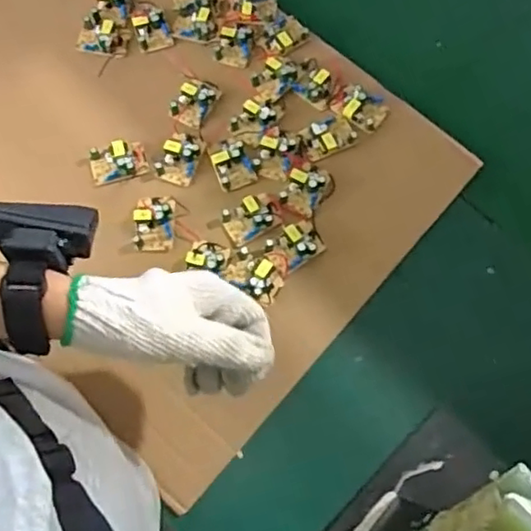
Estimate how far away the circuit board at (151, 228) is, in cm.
57.3
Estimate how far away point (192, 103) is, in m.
0.61
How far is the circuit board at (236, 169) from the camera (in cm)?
59.6
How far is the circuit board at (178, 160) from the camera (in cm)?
60.0
